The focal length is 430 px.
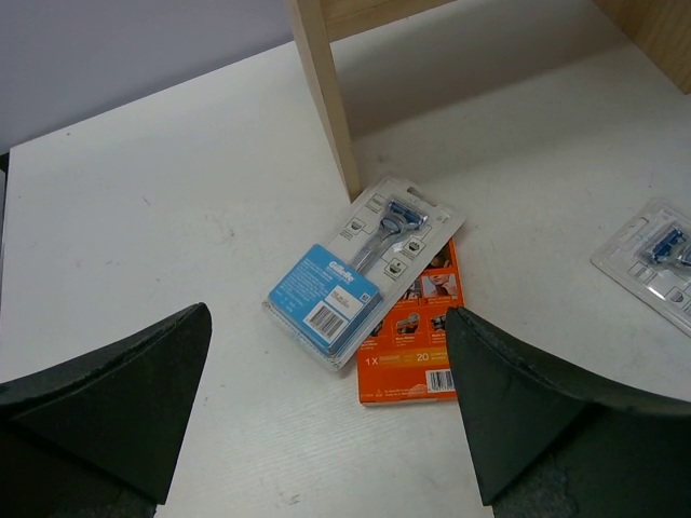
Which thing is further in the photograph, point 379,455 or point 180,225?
point 180,225

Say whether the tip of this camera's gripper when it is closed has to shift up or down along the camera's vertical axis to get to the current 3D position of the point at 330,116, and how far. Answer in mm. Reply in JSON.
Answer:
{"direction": "up", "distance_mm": 137}

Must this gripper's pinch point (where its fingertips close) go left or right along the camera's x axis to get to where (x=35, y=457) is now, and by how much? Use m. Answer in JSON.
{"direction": "left", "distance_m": 0.043}

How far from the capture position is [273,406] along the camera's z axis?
388 mm

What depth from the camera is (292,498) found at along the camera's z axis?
0.353 meters

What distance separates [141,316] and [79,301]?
8.6 centimetres

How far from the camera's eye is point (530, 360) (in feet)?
0.305

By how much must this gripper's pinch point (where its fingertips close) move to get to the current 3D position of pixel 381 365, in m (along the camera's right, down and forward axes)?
(0.038, 0.070, 0.214)

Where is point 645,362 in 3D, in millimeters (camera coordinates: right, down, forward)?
(252, 82, 351)

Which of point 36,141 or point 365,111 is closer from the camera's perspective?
point 365,111

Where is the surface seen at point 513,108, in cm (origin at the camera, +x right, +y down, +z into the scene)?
(19.7, -18.0, 48.7)

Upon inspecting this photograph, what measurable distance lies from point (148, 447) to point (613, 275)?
1.346 ft

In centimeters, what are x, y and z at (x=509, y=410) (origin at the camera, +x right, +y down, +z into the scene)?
(3.7, 3.3, 9.3)

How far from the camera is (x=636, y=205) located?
0.411 m

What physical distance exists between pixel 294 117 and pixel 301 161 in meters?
0.074

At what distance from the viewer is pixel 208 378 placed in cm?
41.0

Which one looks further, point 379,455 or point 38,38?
point 38,38

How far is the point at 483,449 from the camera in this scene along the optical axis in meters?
0.110

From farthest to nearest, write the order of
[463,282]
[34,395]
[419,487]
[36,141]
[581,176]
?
[36,141] > [581,176] > [463,282] > [419,487] > [34,395]

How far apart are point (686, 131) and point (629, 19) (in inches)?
6.36

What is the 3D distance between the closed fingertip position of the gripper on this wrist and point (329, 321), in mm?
220

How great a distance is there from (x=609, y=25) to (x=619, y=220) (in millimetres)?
282

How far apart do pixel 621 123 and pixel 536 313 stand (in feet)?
0.801

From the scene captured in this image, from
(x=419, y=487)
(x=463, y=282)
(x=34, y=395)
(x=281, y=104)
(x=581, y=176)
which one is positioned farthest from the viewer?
(x=281, y=104)

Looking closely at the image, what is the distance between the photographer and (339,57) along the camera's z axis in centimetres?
57.3

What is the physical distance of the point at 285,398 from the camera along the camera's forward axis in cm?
38.9

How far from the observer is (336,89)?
0.321 metres
